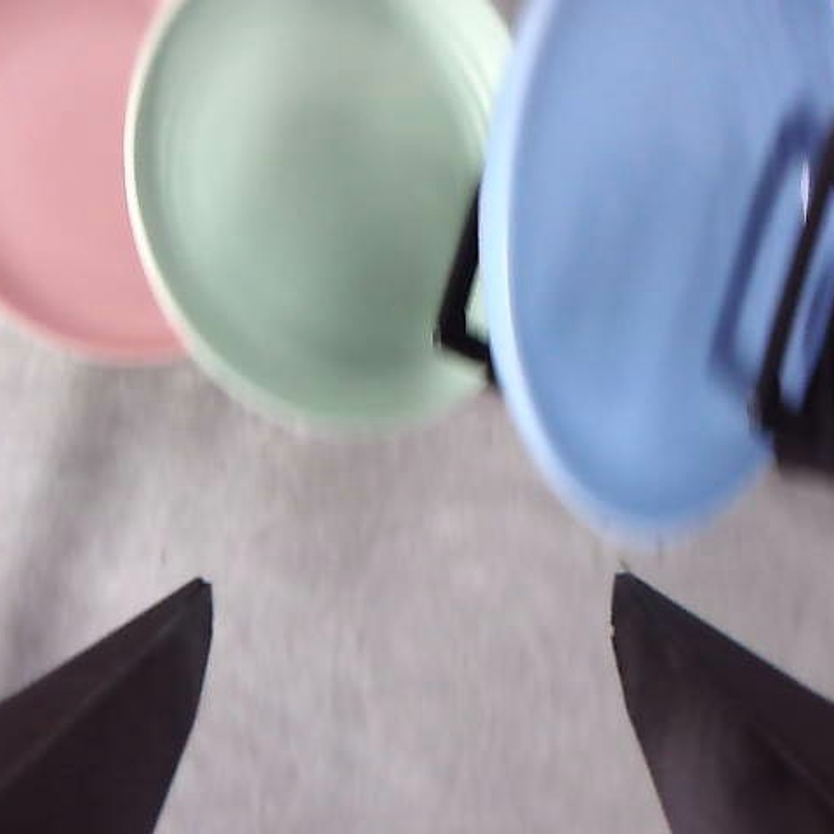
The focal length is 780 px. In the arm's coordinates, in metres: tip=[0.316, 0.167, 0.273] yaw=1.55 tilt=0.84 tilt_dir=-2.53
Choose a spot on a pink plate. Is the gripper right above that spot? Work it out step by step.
Pink plate: pixel (30, 191)
Going straight down, the gripper lands at: (734, 629)
Offset right in the picture: about -0.283 m
Offset up in the picture: about 0.208 m
Picture right, in the arm's axes = (cos(yaw), sin(yaw)) = (cos(1.55), sin(1.55)) = (0.021, 1.000)
Picture up, in the arm's axes = (-sin(yaw), cos(yaw)) = (-1.000, 0.021)
Move = offset right * picture right + offset up * picture up = -0.283 * (0.021, 1.000) + 0.208 * (-1.000, 0.021) = (-0.214, -0.279) m
New position = tip + move = (0.316, 0.167) + (-0.214, -0.279) = (0.102, -0.112) m
Distance to move = sqrt((-0.214)^2 + (-0.279)^2) = 0.352 m
Lined up (within 0.02 m)? 0.352 >= 0.02, so no
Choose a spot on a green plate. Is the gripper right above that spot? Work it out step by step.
Green plate: pixel (301, 209)
Going straight down, the gripper lands at: (734, 629)
Offset right in the picture: about -0.129 m
Offset up in the picture: about 0.166 m
Picture right, in the arm's axes = (cos(yaw), sin(yaw)) = (cos(1.55), sin(1.55)) = (0.021, 1.000)
Picture up, in the arm's axes = (-sin(yaw), cos(yaw)) = (-1.000, 0.021)
Move = offset right * picture right + offset up * picture up = -0.129 * (0.021, 1.000) + 0.166 * (-1.000, 0.021) = (-0.169, -0.126) m
New position = tip + move = (0.316, 0.167) + (-0.169, -0.126) = (0.147, 0.041) m
Distance to move = sqrt((-0.169)^2 + (-0.126)^2) = 0.211 m
Lined up (within 0.02 m)? 0.211 >= 0.02, so no
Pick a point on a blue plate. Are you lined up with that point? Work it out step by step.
Blue plate: pixel (655, 261)
Going straight down, the gripper lands at: (734, 629)
Offset right in the picture: about 0.006 m (measured in the arm's xy plane; from this camera angle, the point appears left of the landing spot)
Offset up in the picture: about 0.119 m
Picture right, in the arm's axes = (cos(yaw), sin(yaw)) = (cos(1.55), sin(1.55)) = (0.021, 1.000)
Picture up, in the arm's axes = (-sin(yaw), cos(yaw)) = (-1.000, 0.021)
Move = offset right * picture right + offset up * picture up = 0.006 * (0.021, 1.000) + 0.119 * (-1.000, 0.021) = (-0.119, 0.008) m
New position = tip + move = (0.316, 0.167) + (-0.119, 0.008) = (0.197, 0.175) m
Distance to move = sqrt((-0.119)^2 + 0.008^2) = 0.119 m
Lined up (within 0.02 m)? 0.119 >= 0.02, so no
